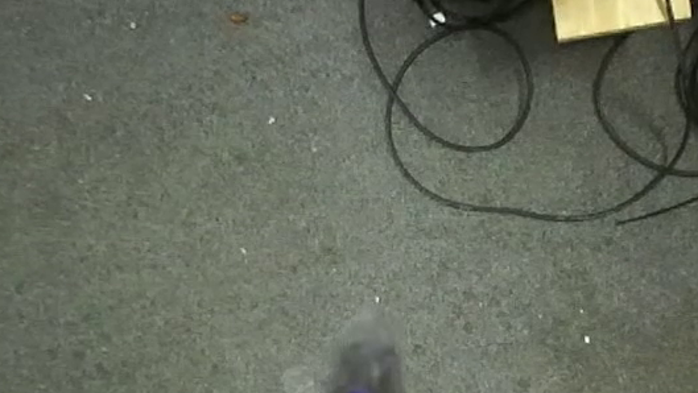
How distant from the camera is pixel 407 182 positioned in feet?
4.404

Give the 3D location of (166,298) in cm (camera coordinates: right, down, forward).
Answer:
(-26.0, 15.0, 142.3)

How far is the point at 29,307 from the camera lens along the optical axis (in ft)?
4.827

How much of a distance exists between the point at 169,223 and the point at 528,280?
1.697ft

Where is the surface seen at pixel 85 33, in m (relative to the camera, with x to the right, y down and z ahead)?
(-0.366, -0.224, 1.446)

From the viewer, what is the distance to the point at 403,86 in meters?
1.343

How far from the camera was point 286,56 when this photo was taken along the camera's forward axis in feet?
4.527

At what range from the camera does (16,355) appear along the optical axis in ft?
4.845

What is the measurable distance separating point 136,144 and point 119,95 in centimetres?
7.2

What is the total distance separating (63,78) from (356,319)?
0.540m

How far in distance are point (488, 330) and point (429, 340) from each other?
8.5cm

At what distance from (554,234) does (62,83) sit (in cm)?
72.9

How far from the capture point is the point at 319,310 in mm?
1371

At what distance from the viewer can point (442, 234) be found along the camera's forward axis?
133.1 cm

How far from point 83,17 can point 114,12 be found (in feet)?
0.150

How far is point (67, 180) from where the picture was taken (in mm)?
1455

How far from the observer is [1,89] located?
58.15 inches

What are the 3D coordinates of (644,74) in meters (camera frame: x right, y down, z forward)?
(0.390, -0.161, 1.268)
